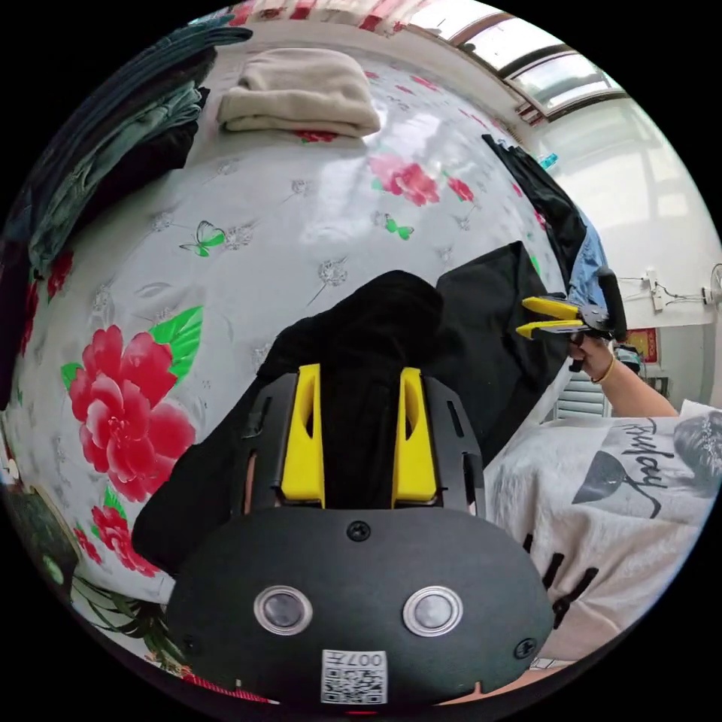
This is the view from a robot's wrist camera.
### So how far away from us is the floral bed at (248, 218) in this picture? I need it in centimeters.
It's roughly 18.3 centimeters from the lens.

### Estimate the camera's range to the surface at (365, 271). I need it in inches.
I'd say 9.2 inches.

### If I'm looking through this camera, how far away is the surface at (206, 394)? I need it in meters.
The surface at (206, 394) sits about 0.166 meters away.

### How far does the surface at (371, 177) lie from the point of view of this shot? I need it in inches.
Estimated at 9.7 inches.

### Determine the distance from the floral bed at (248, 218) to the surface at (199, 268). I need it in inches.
3.1 inches or so.

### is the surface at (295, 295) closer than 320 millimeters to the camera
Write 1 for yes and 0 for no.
1

